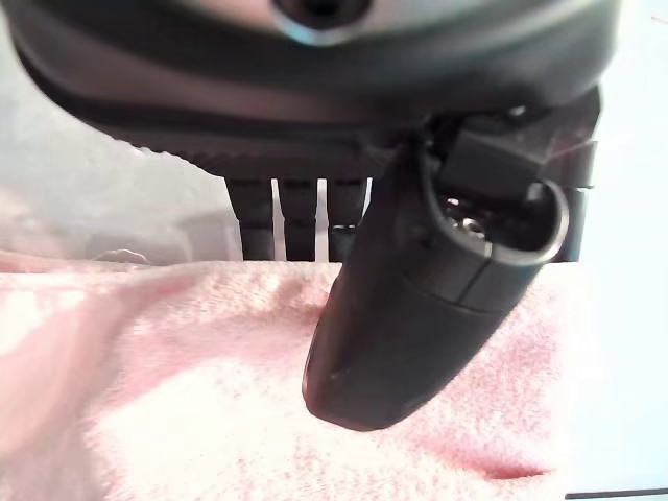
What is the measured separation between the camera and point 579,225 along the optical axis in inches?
5.10

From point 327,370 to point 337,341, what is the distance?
0.01 meters

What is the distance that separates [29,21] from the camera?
0.148 feet

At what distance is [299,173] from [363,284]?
3.8 centimetres

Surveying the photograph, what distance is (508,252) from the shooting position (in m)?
0.05

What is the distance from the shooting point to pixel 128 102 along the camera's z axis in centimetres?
5.1

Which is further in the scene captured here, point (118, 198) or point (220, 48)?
point (118, 198)

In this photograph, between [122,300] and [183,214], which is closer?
[122,300]

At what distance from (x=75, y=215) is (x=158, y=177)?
2.25 inches

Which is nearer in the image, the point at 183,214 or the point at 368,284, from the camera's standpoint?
the point at 368,284

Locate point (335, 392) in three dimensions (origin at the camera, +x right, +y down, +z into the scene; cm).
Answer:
(0.0, 3.3, 7.9)

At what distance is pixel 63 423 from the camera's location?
0.449 feet

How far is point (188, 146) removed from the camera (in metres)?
0.06

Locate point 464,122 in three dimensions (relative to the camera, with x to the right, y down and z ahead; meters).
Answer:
(0.020, -0.022, 0.049)

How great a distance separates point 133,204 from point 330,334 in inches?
7.41

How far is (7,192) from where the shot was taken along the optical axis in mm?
196

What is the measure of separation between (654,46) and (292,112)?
29.6 cm

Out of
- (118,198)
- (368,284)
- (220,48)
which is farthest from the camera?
(118,198)

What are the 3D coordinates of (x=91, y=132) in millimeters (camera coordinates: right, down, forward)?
(-152, -82, 196)

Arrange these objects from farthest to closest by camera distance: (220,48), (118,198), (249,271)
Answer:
(118,198) → (249,271) → (220,48)

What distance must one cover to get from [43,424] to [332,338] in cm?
15.8

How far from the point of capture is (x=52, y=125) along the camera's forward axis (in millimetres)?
194

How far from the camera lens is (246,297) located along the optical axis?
129 millimetres
